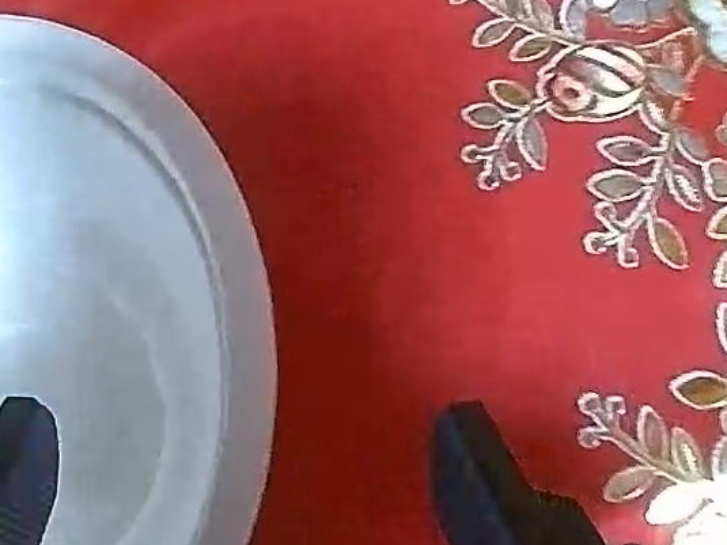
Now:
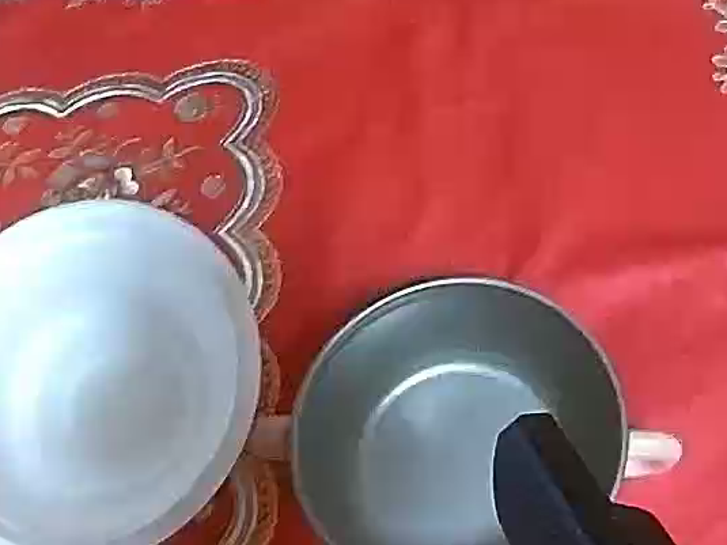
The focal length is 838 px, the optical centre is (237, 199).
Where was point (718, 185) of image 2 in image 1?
hidden
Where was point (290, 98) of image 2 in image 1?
out of view
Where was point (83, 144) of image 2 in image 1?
out of view
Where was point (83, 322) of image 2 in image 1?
out of view
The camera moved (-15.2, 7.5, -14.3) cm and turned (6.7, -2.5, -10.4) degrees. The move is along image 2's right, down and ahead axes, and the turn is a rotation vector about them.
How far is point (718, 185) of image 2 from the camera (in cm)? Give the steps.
Match in image 1: hidden, so can't triangulate
Estimated depth ~ 29.8 cm
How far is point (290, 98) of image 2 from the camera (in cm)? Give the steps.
Match in image 1: out of view, so can't triangulate
Estimated depth ~ 37.6 cm
